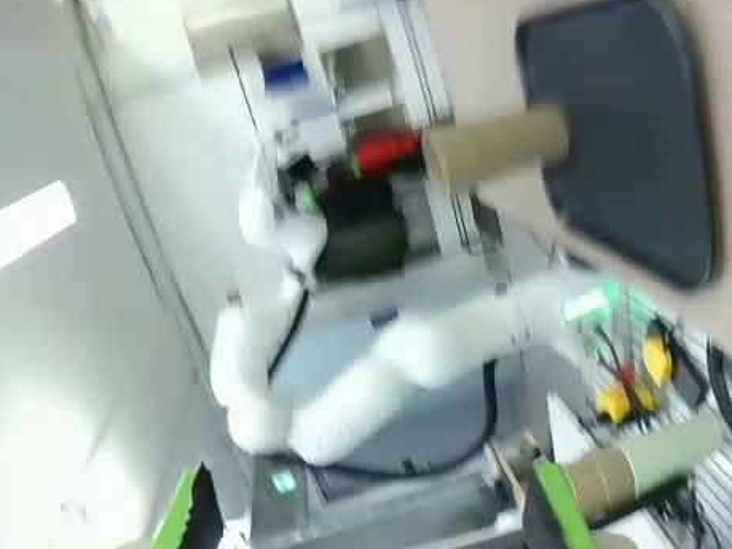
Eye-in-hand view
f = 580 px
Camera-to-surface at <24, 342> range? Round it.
about 266 centimeters
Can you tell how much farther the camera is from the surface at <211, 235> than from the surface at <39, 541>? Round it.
about 242 centimeters
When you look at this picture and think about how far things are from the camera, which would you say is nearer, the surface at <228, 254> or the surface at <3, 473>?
the surface at <3, 473>
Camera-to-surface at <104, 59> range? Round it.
about 420 centimeters
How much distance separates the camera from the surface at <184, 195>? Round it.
about 452 centimeters
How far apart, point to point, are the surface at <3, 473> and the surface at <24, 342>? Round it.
about 76 centimeters
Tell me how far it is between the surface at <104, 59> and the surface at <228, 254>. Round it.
about 194 centimeters
